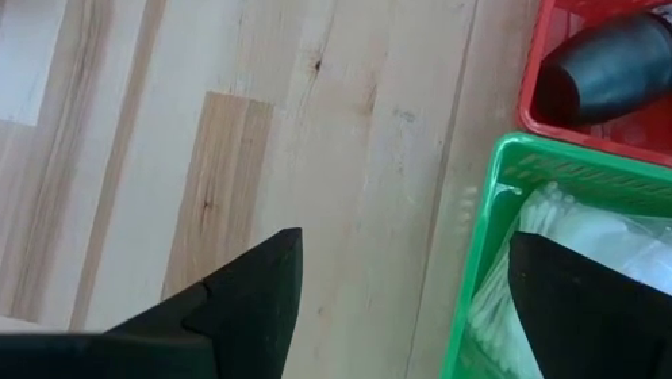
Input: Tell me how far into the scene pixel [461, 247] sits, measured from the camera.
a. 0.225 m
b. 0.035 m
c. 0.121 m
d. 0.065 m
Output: a
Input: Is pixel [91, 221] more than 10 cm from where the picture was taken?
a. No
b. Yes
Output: b
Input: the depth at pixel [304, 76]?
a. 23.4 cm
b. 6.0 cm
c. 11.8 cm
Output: a
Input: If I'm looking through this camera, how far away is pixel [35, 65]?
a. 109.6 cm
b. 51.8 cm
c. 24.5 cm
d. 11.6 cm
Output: c
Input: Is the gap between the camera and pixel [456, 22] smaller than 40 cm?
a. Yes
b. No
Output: a
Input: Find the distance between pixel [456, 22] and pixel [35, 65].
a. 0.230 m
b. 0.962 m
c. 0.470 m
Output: a
